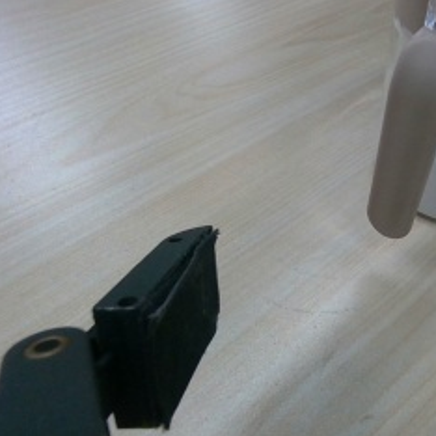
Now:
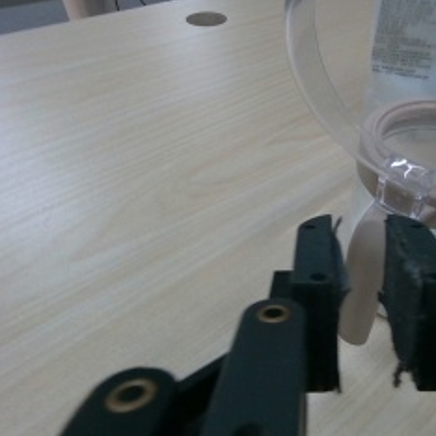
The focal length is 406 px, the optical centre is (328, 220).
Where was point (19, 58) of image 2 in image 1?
out of view
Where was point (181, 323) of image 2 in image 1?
[187, 226]
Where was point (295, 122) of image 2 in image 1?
[314, 23]
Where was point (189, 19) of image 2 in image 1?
out of view
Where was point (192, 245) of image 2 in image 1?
[199, 146]
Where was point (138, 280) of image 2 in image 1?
[138, 183]
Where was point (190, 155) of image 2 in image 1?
[197, 59]
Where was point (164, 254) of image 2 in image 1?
[168, 156]
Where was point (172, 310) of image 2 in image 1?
[176, 213]
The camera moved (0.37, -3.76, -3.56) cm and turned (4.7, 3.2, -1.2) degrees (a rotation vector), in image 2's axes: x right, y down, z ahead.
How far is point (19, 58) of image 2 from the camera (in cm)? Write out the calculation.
In image 1: out of view, so can't triangulate
Depth by eye ≈ 38.9 cm
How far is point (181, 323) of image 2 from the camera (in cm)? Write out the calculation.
In image 1: (187, 226)
Lens distortion: small
Without the rotation = (187, 226) rotated by (-4.7, -3.2, 1.2) degrees = (160, 257)
Shift in y = 257 - 323 = -66 px
Pixels from centre = 257 - 220 = 37 px
Depth = (focal length * move down - pixels from centre * move ahead) / shift = (406 * (-3.76) - 37 * (-3.56)) / (-66) = (-1526.56 - (-131.72)) / (-66) = -1394.84 / (-66) = 21.1 cm
